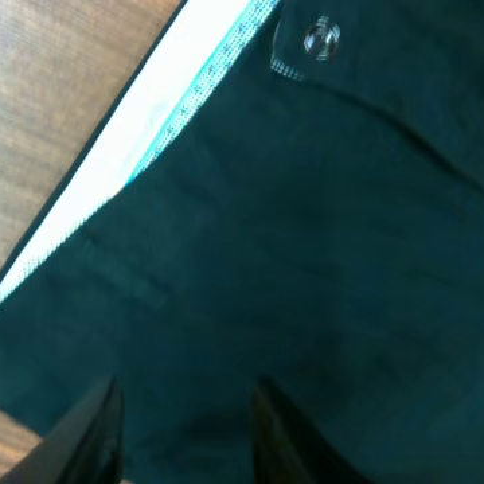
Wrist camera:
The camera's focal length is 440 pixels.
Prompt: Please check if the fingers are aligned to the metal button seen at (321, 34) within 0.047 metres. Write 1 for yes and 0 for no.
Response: 0

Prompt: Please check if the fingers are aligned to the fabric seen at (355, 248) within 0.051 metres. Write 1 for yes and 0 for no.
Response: 0

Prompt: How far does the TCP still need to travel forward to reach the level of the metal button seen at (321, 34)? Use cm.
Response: Around 13.0 centimetres forward.

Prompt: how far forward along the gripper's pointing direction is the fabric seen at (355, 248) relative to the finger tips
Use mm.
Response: 120 millimetres in the pointing direction.

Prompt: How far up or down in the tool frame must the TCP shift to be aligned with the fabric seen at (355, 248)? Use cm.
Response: You'd move 2.4 centimetres down.

